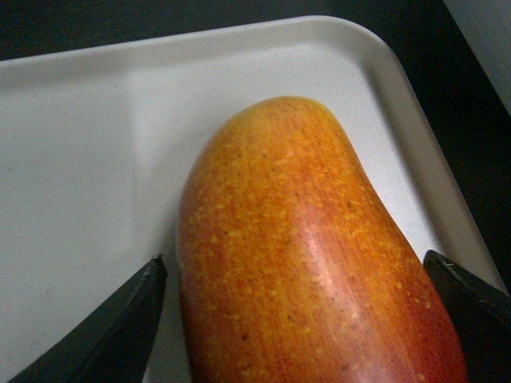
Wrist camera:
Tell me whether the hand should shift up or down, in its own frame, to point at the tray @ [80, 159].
up
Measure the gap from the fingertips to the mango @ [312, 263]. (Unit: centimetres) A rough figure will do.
about 4 centimetres
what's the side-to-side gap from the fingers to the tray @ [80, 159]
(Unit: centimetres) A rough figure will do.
left: 8 centimetres
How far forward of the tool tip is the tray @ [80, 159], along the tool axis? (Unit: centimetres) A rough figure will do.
about 4 centimetres
